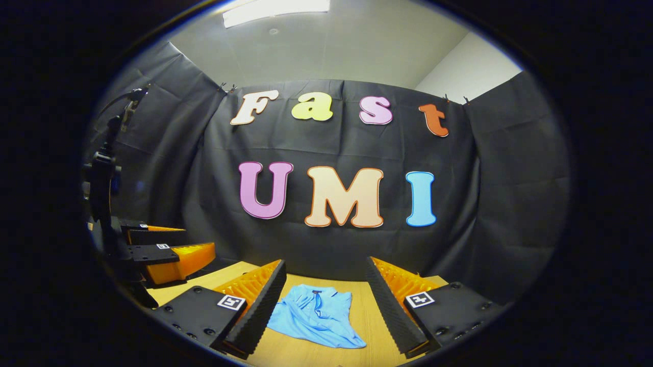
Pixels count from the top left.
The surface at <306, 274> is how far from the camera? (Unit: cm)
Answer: That's 71.7 centimeters.
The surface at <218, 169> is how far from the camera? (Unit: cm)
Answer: That's 72.1 centimeters.
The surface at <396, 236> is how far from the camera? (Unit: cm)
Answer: That's 69.7 centimeters.
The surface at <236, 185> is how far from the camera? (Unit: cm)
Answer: That's 74.9 centimeters.
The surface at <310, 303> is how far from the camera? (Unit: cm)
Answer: That's 44.9 centimeters.
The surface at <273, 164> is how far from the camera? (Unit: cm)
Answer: That's 78.3 centimeters.
